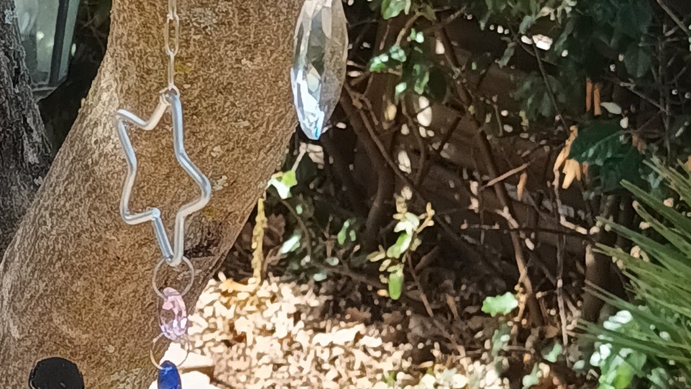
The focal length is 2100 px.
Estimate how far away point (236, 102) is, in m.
0.604
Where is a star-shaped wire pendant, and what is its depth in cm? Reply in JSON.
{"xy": [181, 161], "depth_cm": 57.6}
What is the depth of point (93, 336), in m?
0.659
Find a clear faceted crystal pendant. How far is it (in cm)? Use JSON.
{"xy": [318, 57], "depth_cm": 57.8}
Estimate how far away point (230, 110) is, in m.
0.605
